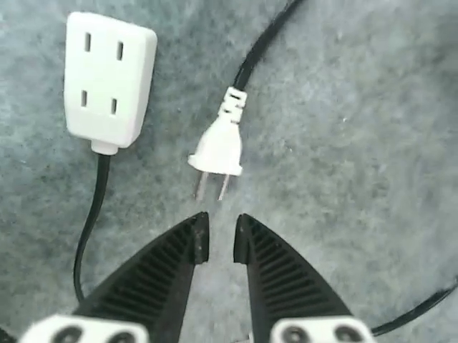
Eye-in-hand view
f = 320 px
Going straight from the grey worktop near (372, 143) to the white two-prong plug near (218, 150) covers 75mm.
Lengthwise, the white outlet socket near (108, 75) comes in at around 57mm.
